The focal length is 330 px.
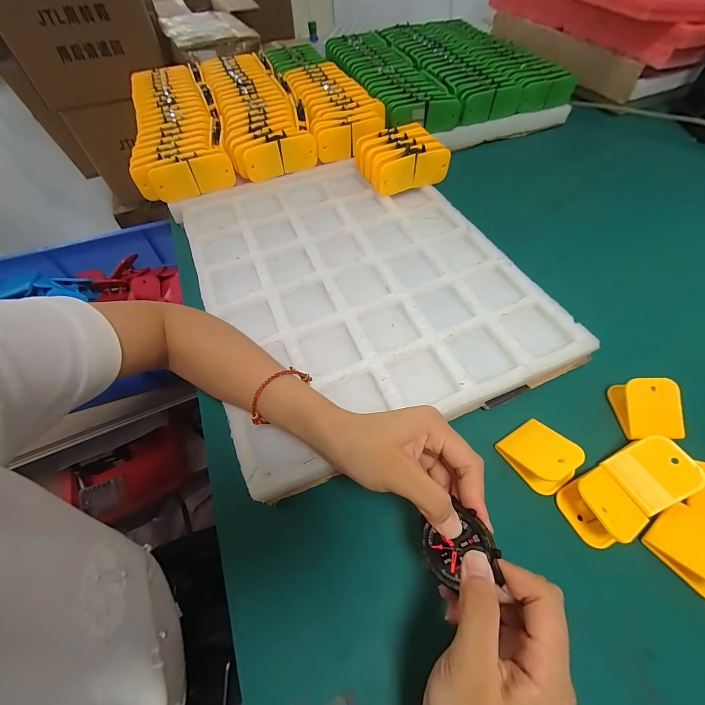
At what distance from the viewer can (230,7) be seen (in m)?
1.478

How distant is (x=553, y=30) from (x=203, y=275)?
2.972 feet

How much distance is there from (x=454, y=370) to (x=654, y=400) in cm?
18.4

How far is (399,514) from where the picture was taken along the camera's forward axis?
0.269 metres

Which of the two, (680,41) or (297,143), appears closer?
(297,143)

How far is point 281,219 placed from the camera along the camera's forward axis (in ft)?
1.524

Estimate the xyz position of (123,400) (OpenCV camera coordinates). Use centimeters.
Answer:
(-31.4, 6.6, 44.7)

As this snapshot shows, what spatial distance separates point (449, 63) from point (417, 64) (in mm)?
62

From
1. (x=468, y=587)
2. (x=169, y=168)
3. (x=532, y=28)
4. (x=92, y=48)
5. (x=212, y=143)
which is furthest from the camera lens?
(x=92, y=48)

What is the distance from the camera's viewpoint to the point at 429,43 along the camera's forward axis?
67.9cm

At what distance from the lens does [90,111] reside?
1.328 m

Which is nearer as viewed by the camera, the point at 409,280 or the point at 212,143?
the point at 409,280

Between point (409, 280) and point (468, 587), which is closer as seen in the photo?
point (468, 587)

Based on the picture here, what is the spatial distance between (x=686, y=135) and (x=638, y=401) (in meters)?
0.577

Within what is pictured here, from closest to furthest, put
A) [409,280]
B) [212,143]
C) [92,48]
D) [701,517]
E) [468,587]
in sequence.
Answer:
1. [468,587]
2. [701,517]
3. [409,280]
4. [212,143]
5. [92,48]

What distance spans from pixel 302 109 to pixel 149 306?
0.433 m

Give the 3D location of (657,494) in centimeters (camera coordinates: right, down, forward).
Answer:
(24.5, 11.4, 26.2)

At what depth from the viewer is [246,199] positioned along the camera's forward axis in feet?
1.589

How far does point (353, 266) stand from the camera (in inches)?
15.83

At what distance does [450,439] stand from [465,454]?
0.013 metres

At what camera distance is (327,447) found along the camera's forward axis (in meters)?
0.224

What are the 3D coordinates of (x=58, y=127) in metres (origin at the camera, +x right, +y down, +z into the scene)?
(-1.250, -0.958, 1.388)

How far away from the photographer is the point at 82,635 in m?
0.172
